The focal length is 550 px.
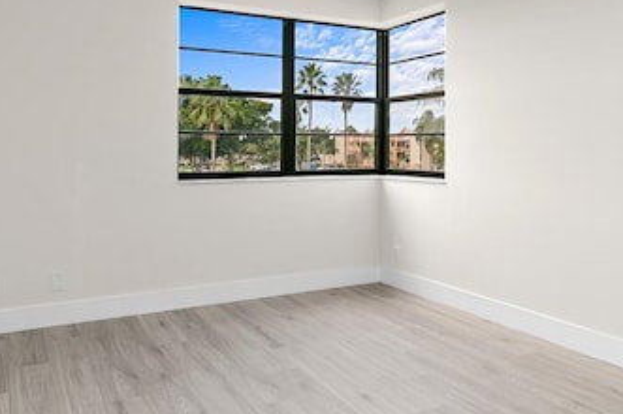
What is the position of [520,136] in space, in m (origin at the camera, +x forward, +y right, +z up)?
(3.75, 1.41, 0.49)

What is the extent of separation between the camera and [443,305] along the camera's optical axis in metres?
4.39

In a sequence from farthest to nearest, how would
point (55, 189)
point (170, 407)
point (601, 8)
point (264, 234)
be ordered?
point (264, 234) > point (55, 189) > point (601, 8) > point (170, 407)

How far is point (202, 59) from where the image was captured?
4245mm

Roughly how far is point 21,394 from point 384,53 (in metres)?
3.93

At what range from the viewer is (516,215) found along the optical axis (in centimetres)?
381

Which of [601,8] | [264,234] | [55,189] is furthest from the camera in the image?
[264,234]

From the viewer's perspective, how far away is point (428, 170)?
15.4ft

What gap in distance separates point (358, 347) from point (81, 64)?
267 centimetres

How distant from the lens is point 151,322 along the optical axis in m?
3.91

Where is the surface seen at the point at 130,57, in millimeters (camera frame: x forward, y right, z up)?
(3895, -1328, 1105)

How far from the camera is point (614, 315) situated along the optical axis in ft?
10.8

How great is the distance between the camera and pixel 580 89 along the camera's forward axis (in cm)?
336

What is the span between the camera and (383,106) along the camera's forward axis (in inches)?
201

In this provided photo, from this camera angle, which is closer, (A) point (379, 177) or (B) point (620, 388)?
(B) point (620, 388)

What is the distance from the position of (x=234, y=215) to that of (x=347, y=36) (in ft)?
6.40

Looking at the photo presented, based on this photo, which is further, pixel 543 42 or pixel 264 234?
pixel 264 234

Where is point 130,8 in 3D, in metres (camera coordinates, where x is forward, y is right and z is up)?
(3.85, -1.33, 1.46)

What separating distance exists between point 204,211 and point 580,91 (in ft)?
9.04

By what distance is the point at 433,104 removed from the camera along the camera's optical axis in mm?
4589

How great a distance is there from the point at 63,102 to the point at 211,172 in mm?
1227

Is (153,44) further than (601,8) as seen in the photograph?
Yes

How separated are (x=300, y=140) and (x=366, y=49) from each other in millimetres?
1105
